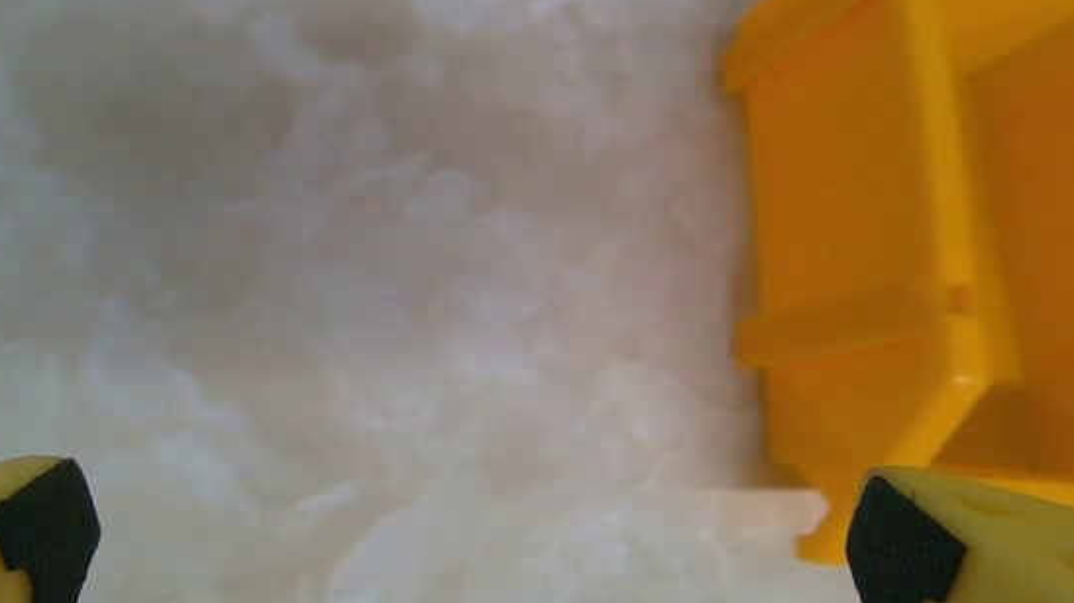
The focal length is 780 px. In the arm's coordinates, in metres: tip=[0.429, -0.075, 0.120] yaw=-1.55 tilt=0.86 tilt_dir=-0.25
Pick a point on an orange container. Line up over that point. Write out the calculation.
Orange container: pixel (917, 79)
Spot straight below the gripper: (335, 503)
Gap right in the image ≈ 0.112 m
Gap up in the image ≈ 0.090 m
Image right, in the arm's axes = (cos(yaw), sin(yaw)) = (cos(-1.55), sin(-1.55)) = (0.021, -1.000)
Image up, in the arm's axes = (-sin(yaw), cos(yaw)) = (1.000, 0.021)
Move = gap right * image right + gap up * image up = 0.112 * (0.021, -1.000) + 0.090 * (1.000, 0.021) = (0.092, -0.110) m
New position = tip + move = (0.429, -0.075) + (0.092, -0.110) = (0.521, -0.185) m
Distance to move = sqrt(0.092^2 + (-0.110)^2) = 0.143 m
Lined up before moving (within 0.02 m)? 0.143 >= 0.02, so no
